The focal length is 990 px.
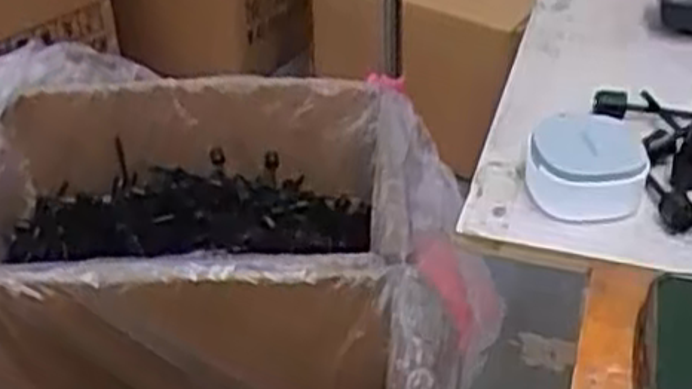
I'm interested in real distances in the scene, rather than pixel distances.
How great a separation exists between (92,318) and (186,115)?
329 millimetres

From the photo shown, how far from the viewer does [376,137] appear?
1095mm

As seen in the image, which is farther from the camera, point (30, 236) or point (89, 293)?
point (30, 236)

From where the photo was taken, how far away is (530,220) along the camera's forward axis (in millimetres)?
459

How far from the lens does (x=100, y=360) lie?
2.883ft

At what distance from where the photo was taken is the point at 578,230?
45.1 cm

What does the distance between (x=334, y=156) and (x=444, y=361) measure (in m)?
0.362

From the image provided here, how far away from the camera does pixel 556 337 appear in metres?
1.369

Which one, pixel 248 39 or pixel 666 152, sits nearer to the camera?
pixel 666 152

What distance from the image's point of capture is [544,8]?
2.060 feet

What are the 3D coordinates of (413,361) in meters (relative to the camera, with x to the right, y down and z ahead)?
(0.051, 0.126, 0.740)

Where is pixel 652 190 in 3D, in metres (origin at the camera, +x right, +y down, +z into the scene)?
(0.144, -0.002, 0.458)

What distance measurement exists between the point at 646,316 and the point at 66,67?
0.896 m

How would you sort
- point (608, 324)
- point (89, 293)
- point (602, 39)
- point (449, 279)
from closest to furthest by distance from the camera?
point (608, 324) < point (602, 39) < point (89, 293) < point (449, 279)

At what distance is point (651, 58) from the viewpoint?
23.78 inches

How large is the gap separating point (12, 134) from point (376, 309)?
50.9cm

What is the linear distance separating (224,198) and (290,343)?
0.261 m

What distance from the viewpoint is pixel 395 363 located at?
2.491ft

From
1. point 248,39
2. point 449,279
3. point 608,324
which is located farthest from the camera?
point 248,39

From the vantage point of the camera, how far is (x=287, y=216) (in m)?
1.074

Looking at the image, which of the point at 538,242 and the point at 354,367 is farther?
the point at 354,367

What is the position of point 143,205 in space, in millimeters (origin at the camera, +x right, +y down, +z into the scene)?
(-225, 13, 1120)

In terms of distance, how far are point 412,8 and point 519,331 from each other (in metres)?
0.597
